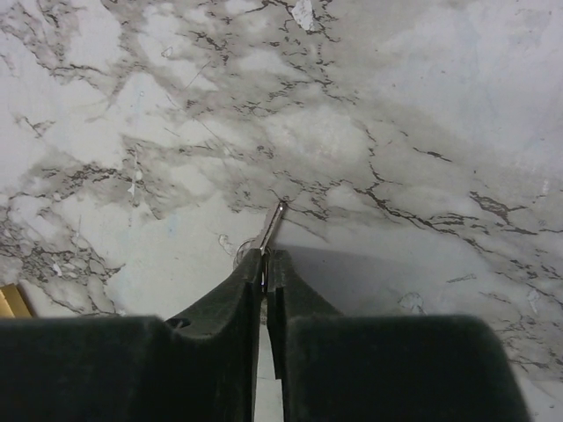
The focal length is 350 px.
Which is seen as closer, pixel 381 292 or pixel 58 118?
pixel 381 292

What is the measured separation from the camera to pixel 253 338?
103 millimetres

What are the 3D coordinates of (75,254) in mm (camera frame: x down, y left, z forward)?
(25, 126, 208)

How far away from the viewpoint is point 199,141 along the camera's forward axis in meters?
0.161

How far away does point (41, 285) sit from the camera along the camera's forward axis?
0.225 meters

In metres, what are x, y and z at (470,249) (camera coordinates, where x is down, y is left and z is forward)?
(0.013, -0.069, 0.127)

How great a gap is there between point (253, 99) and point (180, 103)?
0.125 feet

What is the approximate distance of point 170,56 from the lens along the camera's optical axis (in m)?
0.159

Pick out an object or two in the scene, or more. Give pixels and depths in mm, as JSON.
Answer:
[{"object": "silver key", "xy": [274, 218], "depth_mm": 154}]

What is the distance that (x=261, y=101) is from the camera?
14.7cm

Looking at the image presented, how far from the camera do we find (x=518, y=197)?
11.8 centimetres

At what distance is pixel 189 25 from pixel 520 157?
0.143m

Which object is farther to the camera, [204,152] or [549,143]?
[204,152]

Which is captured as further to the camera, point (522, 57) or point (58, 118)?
point (58, 118)

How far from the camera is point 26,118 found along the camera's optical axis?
0.664ft

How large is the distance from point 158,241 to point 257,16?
11.7 centimetres

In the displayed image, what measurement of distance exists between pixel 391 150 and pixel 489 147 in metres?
0.033

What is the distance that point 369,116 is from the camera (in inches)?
5.18
